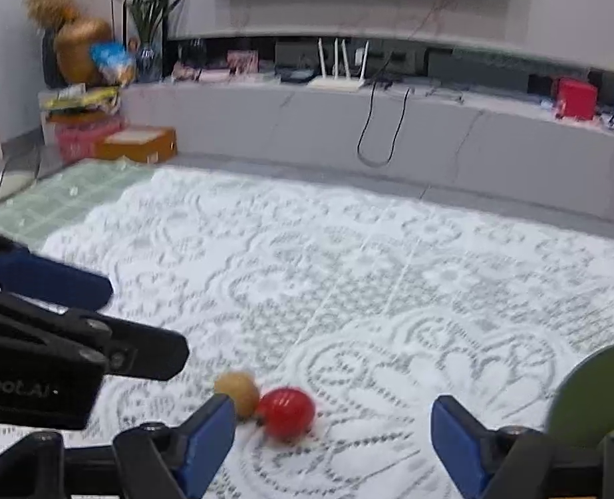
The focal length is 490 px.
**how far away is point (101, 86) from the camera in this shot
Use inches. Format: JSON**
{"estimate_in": 86.0}

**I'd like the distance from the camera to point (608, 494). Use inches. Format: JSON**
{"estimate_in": 2.3}

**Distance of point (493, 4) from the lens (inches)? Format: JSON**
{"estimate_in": 62.1}

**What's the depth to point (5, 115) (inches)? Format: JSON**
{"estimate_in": 93.8}

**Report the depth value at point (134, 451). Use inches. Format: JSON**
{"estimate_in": 3.3}

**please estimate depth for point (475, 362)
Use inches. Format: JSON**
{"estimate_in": 12.4}

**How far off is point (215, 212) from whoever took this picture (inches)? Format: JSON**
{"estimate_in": 21.6}

